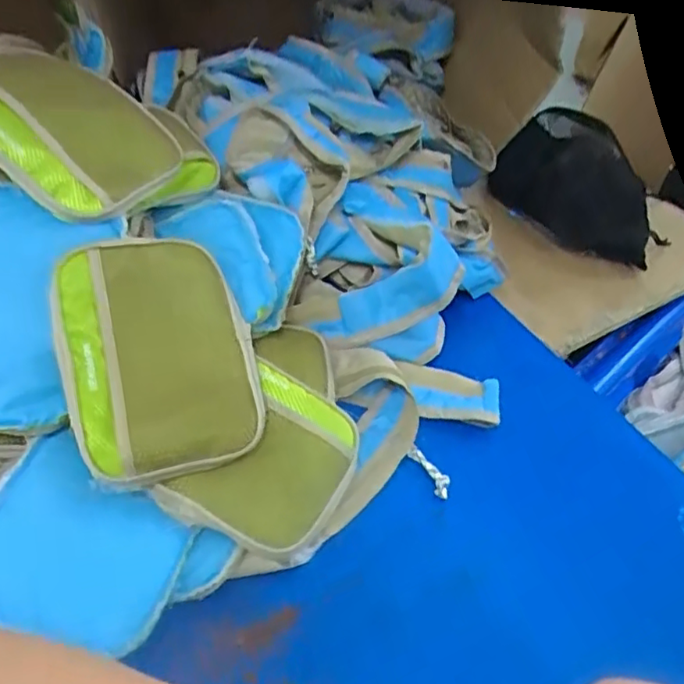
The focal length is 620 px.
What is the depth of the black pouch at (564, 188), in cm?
84.4
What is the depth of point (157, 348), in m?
0.471
